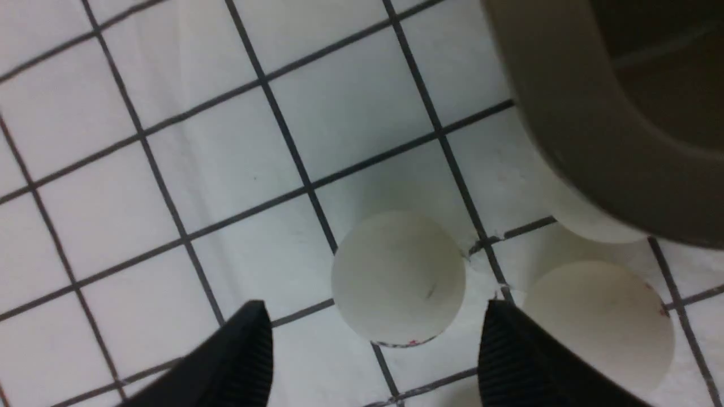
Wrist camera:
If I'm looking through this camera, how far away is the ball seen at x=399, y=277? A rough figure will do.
0.14 meters.

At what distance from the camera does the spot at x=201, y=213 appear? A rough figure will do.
0.18 meters.

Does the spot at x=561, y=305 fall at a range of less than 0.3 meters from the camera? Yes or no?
Yes.

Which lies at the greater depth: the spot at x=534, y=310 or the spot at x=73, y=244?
The spot at x=73, y=244.

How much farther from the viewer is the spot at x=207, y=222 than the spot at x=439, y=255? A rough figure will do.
0.03 meters.

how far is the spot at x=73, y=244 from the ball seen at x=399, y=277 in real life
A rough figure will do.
0.12 meters.

